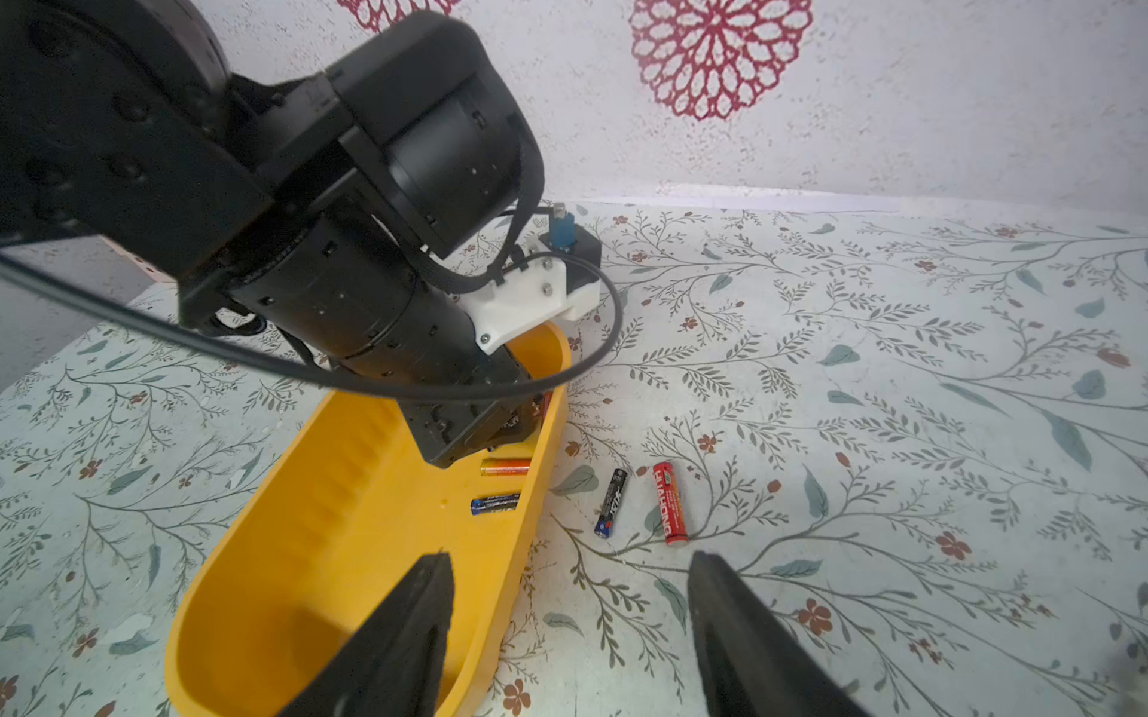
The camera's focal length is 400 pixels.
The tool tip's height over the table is 16.1 cm.
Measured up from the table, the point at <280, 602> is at 1.6 cm.
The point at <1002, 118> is 7.1 cm above the table.
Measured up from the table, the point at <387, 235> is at 18.6 cm.
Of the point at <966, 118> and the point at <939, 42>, the point at <939, 42> is higher.
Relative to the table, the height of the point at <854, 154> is 4.0 cm.
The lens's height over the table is 26.4 cm.
